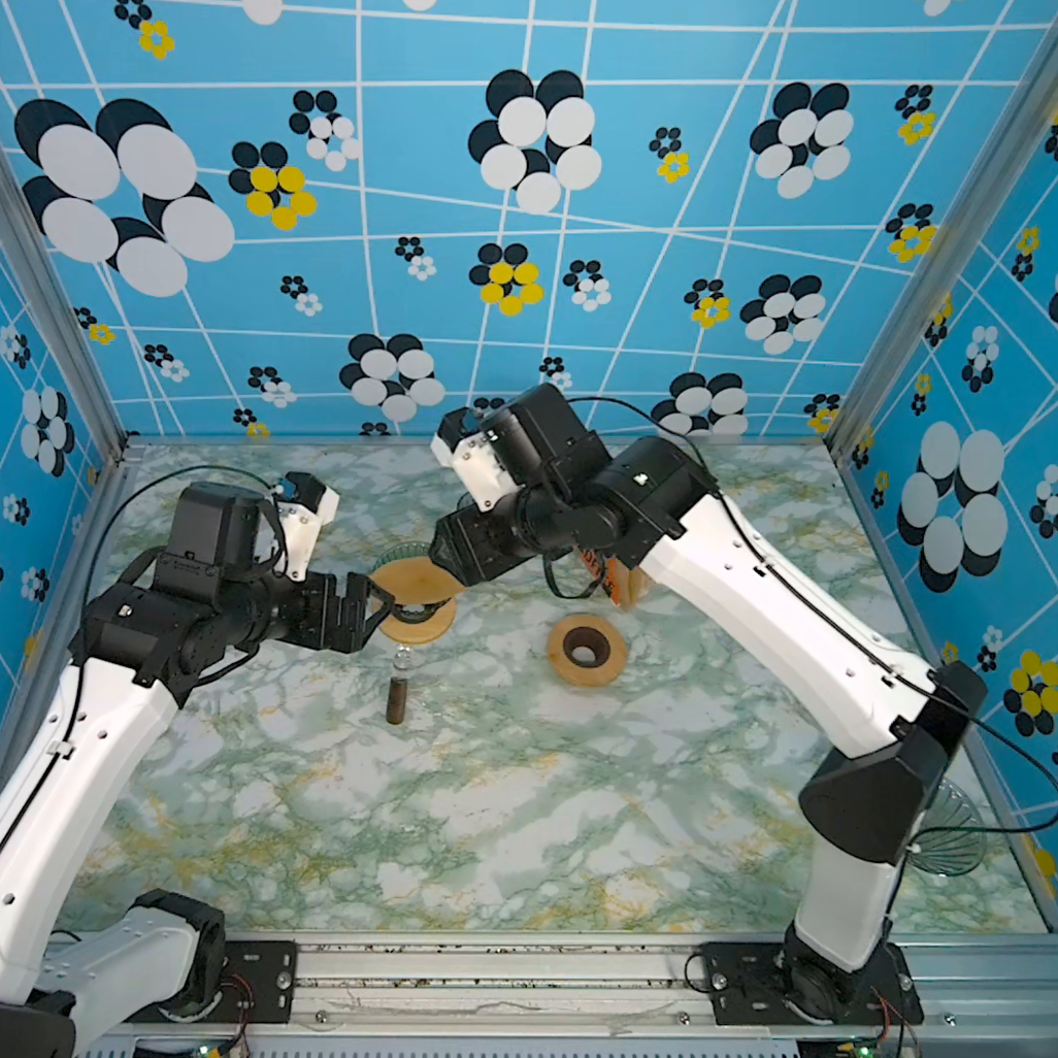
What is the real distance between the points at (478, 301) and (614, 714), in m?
0.59
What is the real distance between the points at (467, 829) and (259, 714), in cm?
28.9
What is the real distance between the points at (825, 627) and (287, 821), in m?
0.63
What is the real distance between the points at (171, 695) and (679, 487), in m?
0.36
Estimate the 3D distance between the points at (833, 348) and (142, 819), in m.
1.13
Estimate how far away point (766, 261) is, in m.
1.02
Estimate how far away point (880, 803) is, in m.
0.46
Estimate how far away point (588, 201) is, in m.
0.96
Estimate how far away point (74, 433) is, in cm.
116.0
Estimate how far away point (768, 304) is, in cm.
107.5
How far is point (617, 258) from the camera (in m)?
1.03
